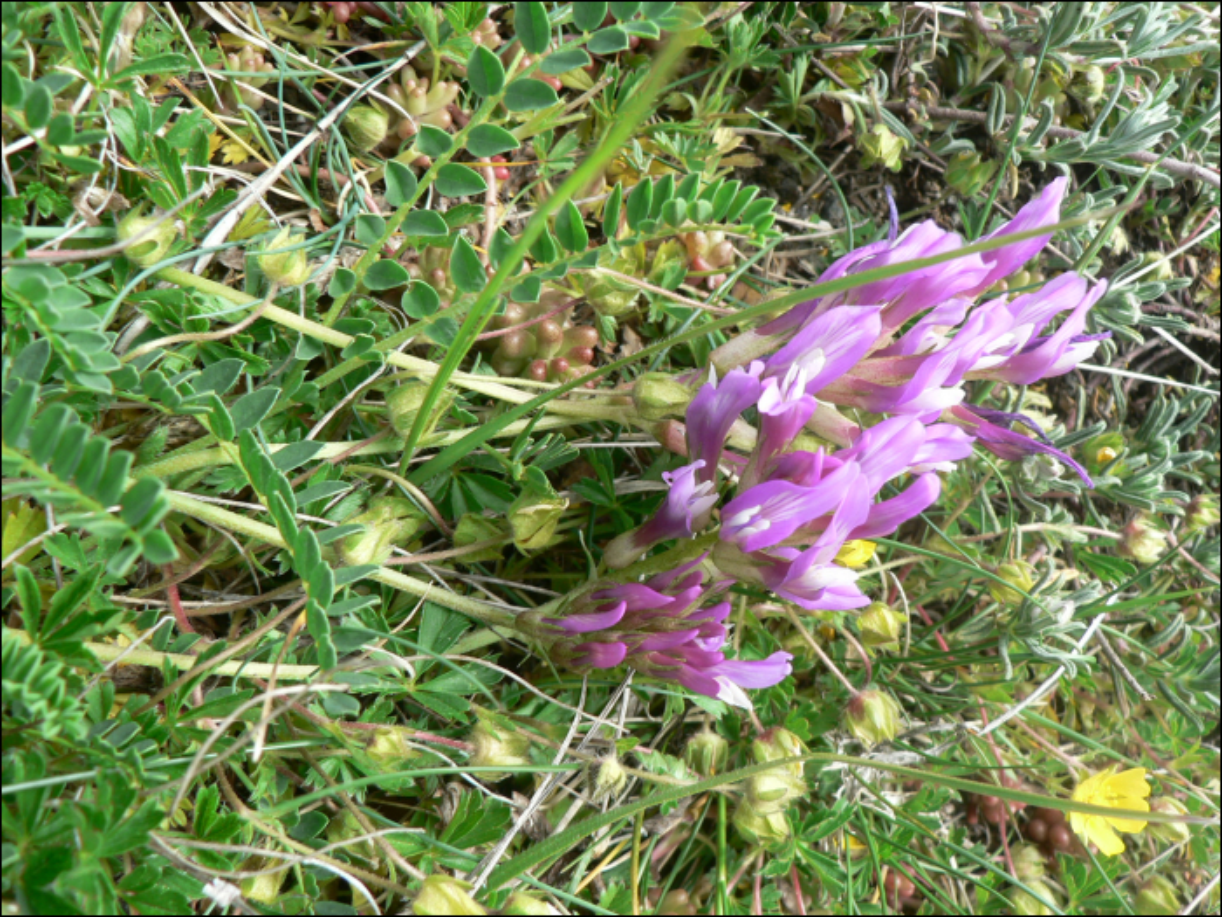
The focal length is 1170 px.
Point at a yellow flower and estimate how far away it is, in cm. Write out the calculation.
Position in the image: (1112, 799)
Endpoints: (1093, 841), (1135, 767)
Size in the image = sqrt((1135 - 1093)^2 + (841 - 767)^2) = 85 px
Physical size: about 1.3 cm
Depth = focal length * physical size / size in the image = 1170 * 1.3 / 85 = 17.9 cm
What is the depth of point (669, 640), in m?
0.13
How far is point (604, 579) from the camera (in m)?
0.13
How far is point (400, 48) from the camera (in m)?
0.16
